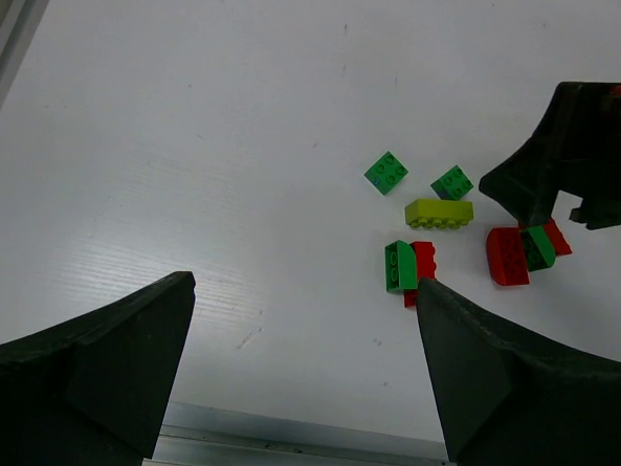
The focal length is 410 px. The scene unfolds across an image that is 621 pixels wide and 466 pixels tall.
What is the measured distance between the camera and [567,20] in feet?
1.88

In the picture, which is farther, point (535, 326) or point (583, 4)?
point (583, 4)

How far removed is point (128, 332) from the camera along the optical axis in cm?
10.1

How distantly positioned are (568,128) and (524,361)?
243 mm

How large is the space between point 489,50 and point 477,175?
180 mm

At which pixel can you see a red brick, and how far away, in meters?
(506, 258), 0.432 meters

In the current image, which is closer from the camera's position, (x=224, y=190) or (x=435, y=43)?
(x=224, y=190)

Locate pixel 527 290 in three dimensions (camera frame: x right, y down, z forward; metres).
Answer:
(0.243, 0.065, 0.453)

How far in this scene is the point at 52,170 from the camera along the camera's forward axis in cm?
37.1

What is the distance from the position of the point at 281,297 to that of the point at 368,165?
0.17 meters

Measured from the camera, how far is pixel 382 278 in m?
0.42

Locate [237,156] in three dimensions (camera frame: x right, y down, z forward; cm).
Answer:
(-7.3, -7.6, 41.3)

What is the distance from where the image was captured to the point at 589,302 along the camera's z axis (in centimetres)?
46.8

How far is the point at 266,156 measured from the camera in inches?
16.53

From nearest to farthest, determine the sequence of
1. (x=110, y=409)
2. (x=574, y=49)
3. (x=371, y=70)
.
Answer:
(x=110, y=409) → (x=371, y=70) → (x=574, y=49)

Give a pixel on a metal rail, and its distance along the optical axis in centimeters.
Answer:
(298, 444), 36.7 centimeters

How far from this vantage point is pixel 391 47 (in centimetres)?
48.9

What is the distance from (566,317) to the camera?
17.95 inches

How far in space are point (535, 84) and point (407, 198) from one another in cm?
25.9
